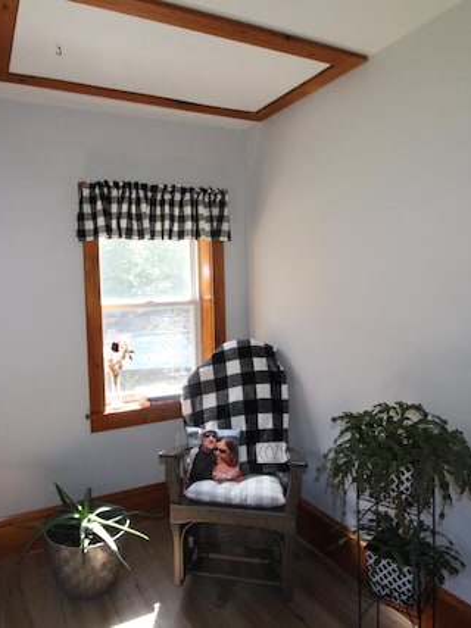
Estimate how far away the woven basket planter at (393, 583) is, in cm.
160.1
